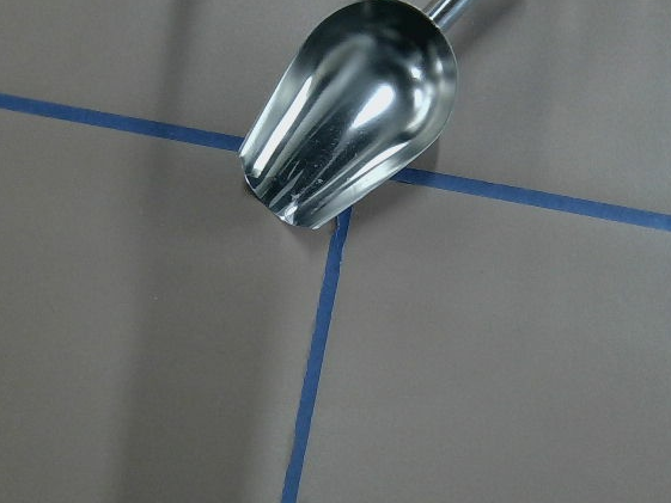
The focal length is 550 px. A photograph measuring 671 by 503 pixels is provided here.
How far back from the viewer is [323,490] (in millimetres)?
367

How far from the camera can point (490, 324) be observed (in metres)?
0.364

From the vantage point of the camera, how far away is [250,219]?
365 millimetres

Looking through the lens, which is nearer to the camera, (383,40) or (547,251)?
(383,40)

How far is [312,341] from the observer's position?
36.6cm

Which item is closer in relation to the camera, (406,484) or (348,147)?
(348,147)

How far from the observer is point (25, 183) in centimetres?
36.7

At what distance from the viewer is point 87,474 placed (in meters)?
0.369

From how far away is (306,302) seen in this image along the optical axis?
366 millimetres

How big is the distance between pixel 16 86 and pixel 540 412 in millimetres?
410

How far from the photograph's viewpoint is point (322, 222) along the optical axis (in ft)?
1.161

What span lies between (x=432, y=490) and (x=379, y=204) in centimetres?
19.1

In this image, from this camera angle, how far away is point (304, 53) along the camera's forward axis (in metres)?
0.331

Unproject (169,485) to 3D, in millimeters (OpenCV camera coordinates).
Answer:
(-111, 157, 369)

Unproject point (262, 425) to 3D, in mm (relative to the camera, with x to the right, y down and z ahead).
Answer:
(-48, 116, 367)

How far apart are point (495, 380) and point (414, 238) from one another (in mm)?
107

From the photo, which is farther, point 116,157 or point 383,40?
point 116,157

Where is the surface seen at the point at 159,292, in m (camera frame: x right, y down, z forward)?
(-0.117, 0.027, 0.367)

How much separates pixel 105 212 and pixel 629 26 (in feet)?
1.194

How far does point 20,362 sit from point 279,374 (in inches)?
6.89

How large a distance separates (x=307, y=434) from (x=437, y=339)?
10.6 centimetres
